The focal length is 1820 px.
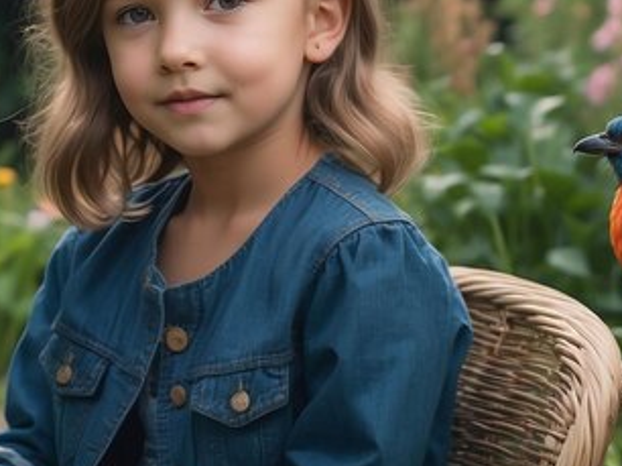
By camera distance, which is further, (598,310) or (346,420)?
(598,310)

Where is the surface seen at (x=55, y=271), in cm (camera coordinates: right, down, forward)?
(-35, 5, 249)

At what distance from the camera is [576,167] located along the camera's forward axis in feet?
15.1

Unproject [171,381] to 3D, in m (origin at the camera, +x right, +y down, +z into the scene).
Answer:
(-0.17, 0.18, 2.18)

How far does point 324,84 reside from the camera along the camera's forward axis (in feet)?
7.72

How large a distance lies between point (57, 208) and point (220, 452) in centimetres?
57

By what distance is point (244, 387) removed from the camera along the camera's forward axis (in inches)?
82.7

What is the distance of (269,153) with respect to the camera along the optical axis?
7.46 feet

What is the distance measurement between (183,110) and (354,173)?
0.26 meters

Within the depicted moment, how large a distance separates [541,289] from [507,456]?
8.7 inches

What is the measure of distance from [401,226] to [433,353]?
0.56ft

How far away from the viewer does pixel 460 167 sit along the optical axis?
4700 mm

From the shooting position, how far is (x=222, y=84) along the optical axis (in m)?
2.14

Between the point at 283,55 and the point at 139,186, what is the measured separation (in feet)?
1.34

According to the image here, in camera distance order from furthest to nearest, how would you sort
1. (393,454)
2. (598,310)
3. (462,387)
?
(598,310) > (462,387) > (393,454)

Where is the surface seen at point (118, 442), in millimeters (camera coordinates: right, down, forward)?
(-236, 258, 2245)

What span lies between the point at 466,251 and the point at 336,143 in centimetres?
219

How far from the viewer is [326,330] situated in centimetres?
205

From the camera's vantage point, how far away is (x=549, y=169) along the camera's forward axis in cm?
444

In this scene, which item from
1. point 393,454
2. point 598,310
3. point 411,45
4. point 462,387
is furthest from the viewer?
point 411,45

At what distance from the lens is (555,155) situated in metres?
4.58

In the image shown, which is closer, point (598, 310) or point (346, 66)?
point (346, 66)
